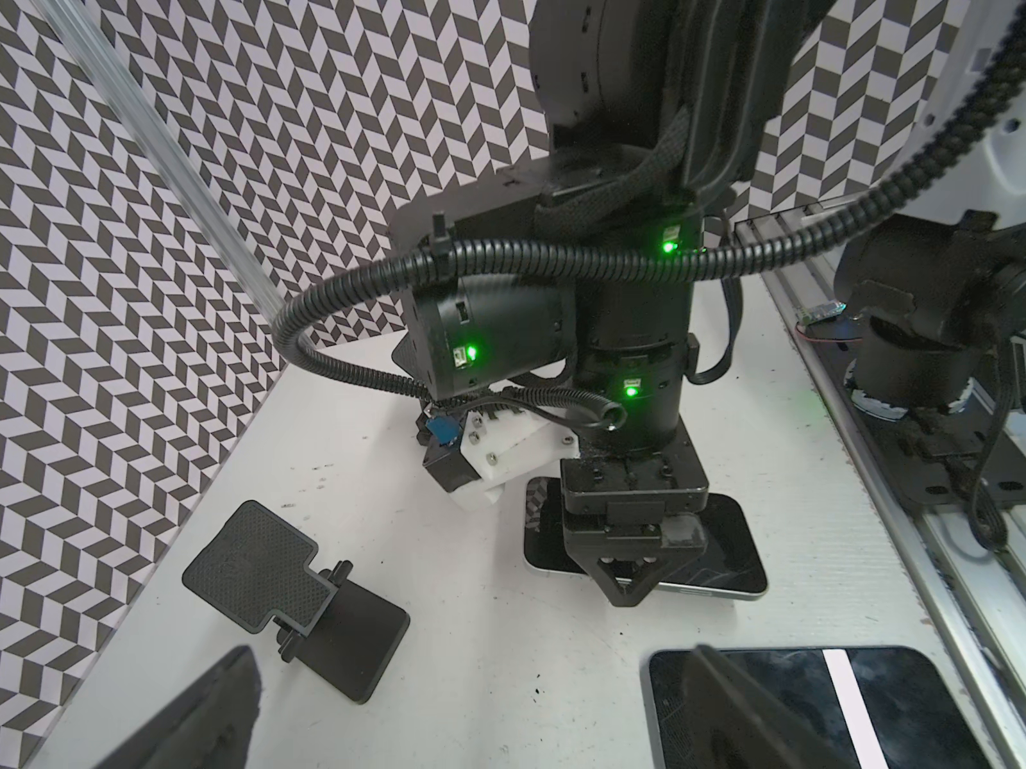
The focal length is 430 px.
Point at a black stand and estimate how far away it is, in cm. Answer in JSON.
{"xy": [342, 628], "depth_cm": 35.7}
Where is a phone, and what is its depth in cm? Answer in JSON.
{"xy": [726, 572], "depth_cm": 28.5}
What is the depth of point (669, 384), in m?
0.19
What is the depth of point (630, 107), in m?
0.12
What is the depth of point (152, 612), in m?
0.46
